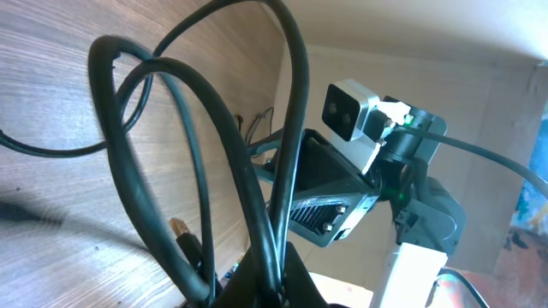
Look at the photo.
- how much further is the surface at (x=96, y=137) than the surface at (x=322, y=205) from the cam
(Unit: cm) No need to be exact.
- 10 cm
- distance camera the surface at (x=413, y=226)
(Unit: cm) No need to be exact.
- 30 cm
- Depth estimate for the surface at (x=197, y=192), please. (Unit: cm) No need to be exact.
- 58 cm
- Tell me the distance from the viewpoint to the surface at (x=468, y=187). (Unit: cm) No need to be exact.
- 84 cm
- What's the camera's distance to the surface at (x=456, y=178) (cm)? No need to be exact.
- 85 cm
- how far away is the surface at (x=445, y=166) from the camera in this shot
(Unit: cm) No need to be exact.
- 85 cm
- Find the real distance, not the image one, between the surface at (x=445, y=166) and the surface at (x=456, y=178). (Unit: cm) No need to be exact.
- 5 cm
